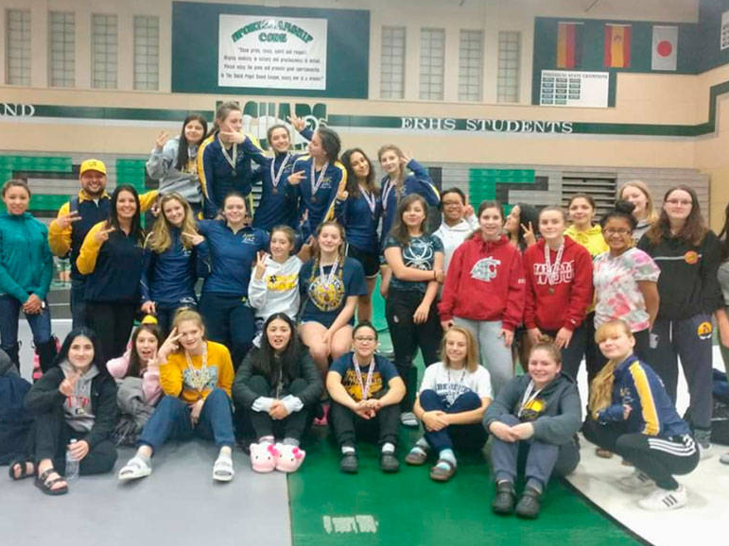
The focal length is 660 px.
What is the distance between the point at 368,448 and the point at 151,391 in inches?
55.3

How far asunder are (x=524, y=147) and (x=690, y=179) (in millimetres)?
3353

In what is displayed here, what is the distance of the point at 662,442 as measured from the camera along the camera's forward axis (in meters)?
3.31

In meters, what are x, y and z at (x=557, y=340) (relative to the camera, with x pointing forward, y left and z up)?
(4.05, -1.18, -0.41)

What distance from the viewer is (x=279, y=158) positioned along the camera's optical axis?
4.98m

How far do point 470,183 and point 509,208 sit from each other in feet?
3.70

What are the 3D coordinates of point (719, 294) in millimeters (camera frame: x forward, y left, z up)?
(3973, -2114, -127)

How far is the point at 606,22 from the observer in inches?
401

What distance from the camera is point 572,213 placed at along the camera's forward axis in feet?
15.2

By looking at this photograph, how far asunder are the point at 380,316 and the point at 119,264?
3.64 meters

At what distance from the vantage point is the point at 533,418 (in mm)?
3526

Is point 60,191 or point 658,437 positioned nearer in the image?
point 658,437

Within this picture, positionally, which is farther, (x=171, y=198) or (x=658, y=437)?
(x=171, y=198)

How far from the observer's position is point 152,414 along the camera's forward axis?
12.5ft

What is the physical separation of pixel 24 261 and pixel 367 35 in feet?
25.1

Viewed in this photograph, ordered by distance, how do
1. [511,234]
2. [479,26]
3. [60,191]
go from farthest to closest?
1. [60,191]
2. [479,26]
3. [511,234]

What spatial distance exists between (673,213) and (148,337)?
3.32m

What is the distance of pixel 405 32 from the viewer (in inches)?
417

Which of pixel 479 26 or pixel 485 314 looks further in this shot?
pixel 479 26

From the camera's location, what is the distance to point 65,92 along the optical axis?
11315mm

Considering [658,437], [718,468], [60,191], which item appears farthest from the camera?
[60,191]

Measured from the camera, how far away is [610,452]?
4.10 meters

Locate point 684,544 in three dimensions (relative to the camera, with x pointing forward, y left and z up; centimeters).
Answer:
(291, -140, -119)
